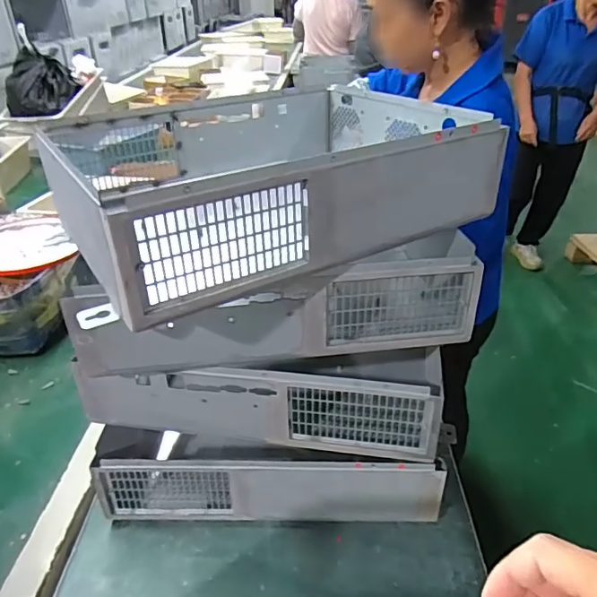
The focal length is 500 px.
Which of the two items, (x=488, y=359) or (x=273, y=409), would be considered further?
(x=488, y=359)

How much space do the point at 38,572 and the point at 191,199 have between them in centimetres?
50.8

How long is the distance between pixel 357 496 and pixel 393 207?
1.131 ft

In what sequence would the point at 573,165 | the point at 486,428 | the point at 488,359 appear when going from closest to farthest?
1. the point at 486,428
2. the point at 488,359
3. the point at 573,165

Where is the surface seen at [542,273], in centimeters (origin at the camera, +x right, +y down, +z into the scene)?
(117.5, -11.9, 242.2)

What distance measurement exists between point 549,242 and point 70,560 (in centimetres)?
238.7

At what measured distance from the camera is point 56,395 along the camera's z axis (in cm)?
83.8

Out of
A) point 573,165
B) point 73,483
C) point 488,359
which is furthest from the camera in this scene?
point 573,165

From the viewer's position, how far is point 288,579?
584 millimetres

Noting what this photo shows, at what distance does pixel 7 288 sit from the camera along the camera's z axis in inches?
37.37

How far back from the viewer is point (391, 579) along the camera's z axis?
1.901ft

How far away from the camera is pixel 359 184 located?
0.450 m

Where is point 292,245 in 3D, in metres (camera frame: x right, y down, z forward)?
(-0.005, -0.047, 0.445)

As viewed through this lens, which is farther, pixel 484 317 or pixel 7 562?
pixel 484 317

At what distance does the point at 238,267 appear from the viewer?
426mm

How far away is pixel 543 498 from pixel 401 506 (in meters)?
1.168

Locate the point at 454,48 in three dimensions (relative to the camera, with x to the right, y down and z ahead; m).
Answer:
(0.249, -0.400, 0.807)

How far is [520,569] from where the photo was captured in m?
0.223

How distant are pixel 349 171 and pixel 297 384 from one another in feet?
0.767

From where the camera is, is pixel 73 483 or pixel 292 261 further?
pixel 73 483

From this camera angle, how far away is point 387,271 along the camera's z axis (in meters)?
0.510

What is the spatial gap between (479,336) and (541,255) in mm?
1464

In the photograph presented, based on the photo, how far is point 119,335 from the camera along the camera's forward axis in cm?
50.0
